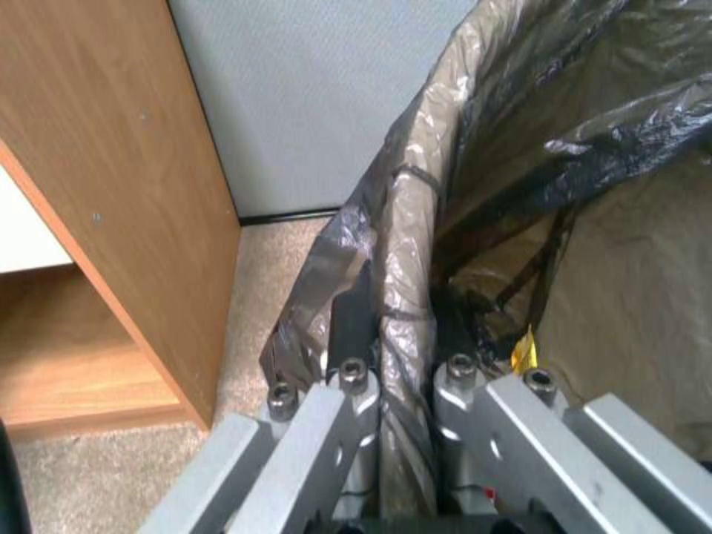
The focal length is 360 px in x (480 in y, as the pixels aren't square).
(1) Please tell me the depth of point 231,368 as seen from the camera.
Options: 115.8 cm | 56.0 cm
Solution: 56.0 cm
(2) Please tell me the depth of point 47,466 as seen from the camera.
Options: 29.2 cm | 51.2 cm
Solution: 51.2 cm
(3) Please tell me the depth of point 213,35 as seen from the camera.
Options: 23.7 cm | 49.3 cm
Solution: 49.3 cm
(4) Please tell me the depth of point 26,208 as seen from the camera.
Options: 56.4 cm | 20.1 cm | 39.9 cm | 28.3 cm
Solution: 28.3 cm
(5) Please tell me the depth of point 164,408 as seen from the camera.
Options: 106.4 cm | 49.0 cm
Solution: 49.0 cm
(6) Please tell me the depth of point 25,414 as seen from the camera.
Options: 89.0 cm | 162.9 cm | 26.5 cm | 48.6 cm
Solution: 48.6 cm
